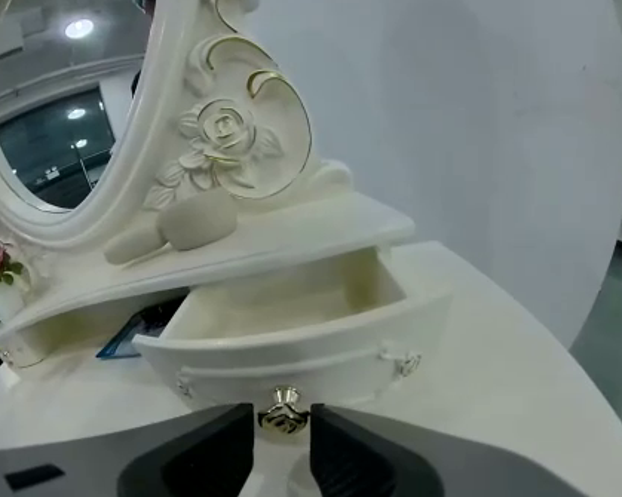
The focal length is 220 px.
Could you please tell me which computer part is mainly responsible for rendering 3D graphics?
The graphics card (GPU)
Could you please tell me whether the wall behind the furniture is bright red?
No, the wall is a pale, whitish colour.
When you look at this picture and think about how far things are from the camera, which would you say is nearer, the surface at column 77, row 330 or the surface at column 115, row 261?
The surface at column 115, row 261.
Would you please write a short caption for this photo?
A robot gripper reaches toward the ornate metal knob of a white vanity drawer.
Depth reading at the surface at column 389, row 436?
0.057 m.
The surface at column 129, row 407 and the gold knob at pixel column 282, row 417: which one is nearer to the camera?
The gold knob at pixel column 282, row 417.
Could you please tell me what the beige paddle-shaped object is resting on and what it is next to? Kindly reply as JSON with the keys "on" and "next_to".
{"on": "white shelf", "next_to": "mirror frame"}
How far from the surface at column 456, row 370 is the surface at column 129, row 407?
0.279 m.
